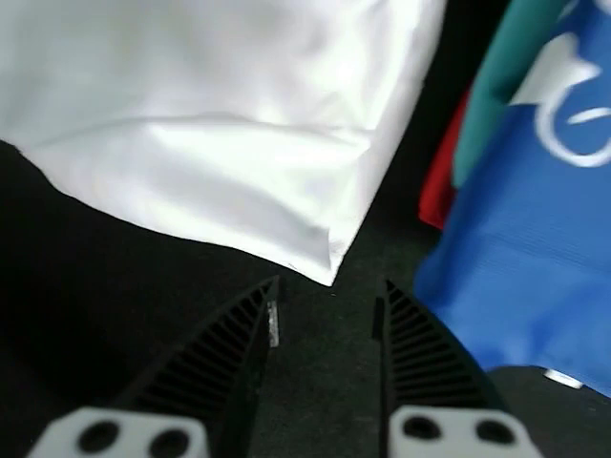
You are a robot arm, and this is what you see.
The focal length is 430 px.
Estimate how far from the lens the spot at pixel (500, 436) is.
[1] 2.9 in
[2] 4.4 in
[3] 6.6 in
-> 1
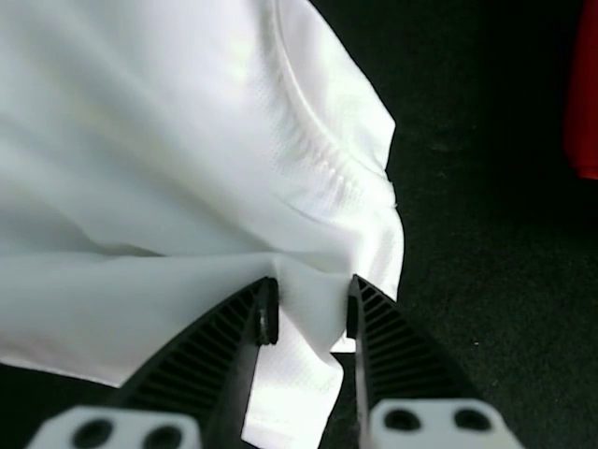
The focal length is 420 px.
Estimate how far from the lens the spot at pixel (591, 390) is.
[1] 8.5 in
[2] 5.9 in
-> 2
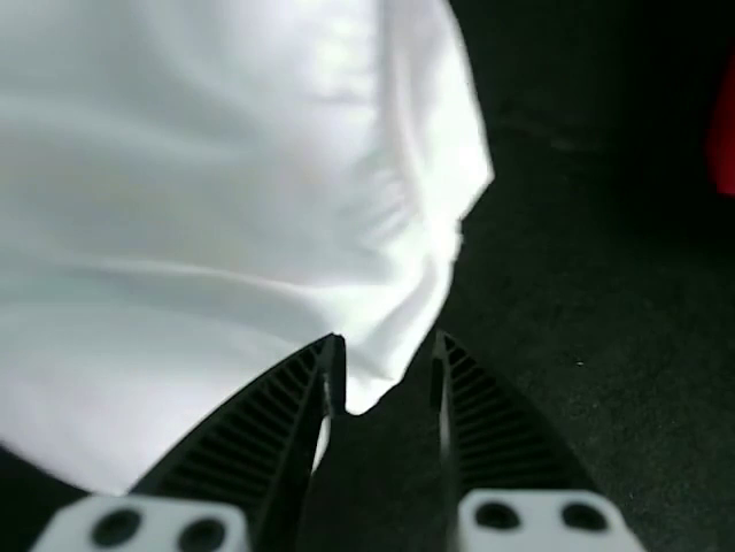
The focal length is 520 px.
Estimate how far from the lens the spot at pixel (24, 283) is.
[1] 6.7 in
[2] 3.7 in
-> 1
